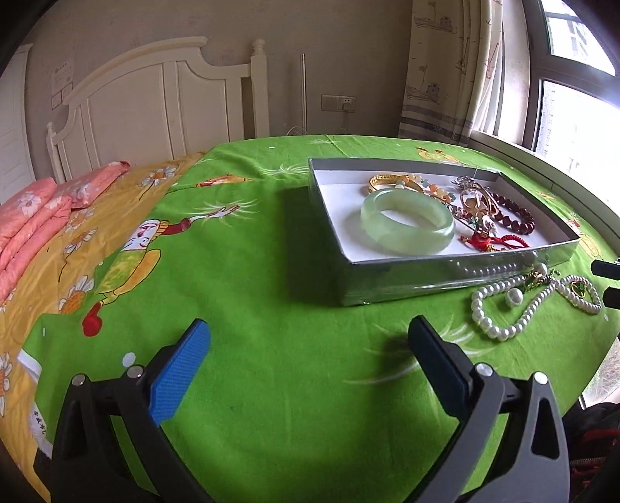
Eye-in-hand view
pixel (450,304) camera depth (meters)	0.126
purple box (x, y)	Not in view
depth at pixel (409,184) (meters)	0.248
